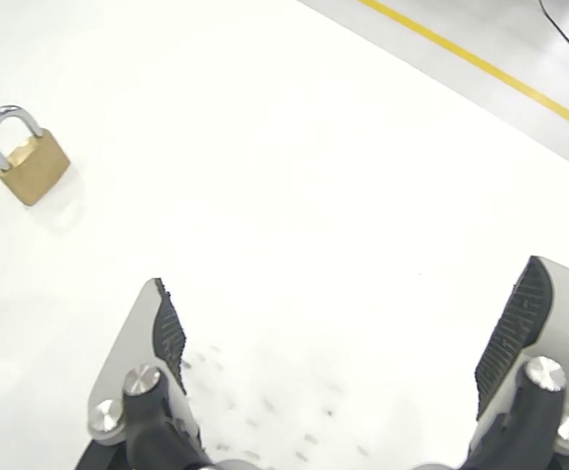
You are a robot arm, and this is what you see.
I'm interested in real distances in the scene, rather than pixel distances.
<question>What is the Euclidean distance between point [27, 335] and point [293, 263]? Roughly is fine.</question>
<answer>Approximately 168 millimeters.</answer>
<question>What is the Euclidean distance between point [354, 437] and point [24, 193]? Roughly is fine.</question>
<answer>Approximately 266 millimeters.</answer>
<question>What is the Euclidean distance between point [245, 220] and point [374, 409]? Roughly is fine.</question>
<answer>Approximately 152 millimeters.</answer>
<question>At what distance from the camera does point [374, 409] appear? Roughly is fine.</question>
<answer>Looks like 193 millimeters.</answer>
